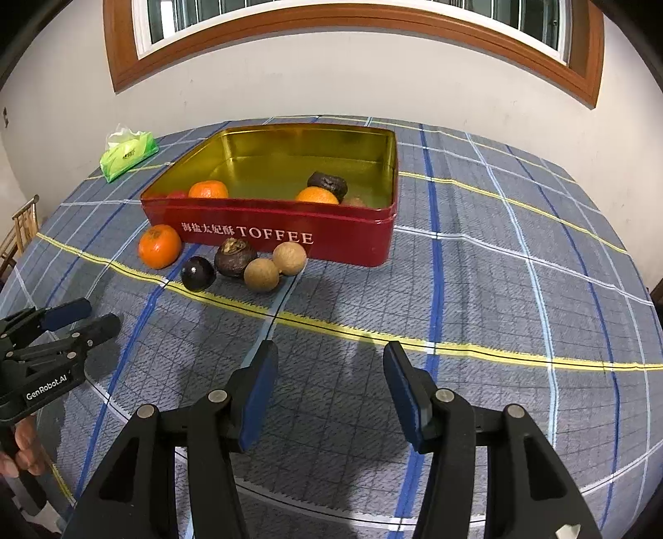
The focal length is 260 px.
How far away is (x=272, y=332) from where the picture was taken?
157mm

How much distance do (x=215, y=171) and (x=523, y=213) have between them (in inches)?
15.99

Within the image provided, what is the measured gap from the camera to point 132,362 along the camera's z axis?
13.9 cm

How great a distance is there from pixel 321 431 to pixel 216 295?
119 millimetres

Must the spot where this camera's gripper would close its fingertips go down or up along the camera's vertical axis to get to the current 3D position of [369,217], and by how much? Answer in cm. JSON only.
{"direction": "up", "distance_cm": 7.6}

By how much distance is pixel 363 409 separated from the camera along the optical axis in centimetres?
12.6

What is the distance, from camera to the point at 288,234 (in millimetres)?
180

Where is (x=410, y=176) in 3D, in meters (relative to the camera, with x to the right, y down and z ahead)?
(0.098, -0.125, 0.279)

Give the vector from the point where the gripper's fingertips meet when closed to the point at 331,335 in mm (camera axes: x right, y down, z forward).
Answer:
(0, -3, 27)

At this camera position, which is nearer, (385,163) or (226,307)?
(226,307)

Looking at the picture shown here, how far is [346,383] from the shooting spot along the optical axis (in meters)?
0.14

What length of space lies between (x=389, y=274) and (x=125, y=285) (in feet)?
0.77

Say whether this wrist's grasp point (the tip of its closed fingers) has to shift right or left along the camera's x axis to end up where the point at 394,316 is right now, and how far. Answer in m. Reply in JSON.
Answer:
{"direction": "right", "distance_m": 0.042}

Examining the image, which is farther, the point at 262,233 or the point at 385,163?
the point at 385,163

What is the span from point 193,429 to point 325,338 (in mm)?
105

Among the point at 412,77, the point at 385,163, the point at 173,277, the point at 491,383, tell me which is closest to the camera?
the point at 491,383

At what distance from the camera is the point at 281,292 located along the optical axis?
0.578 ft

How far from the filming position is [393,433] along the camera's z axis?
0.12 m

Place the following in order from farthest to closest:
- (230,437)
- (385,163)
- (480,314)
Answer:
(385,163) → (480,314) → (230,437)

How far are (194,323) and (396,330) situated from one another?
0.453 feet

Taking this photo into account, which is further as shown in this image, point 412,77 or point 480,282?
point 412,77

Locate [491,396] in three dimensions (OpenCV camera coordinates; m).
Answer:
(0.101, 0.072, 0.123)

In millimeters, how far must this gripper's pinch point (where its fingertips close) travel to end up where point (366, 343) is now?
31

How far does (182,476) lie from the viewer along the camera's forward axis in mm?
96

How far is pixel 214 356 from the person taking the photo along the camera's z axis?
0.479 ft

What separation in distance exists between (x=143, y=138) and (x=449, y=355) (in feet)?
2.05

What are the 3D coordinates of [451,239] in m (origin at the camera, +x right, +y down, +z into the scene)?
(0.110, -0.037, 0.208)
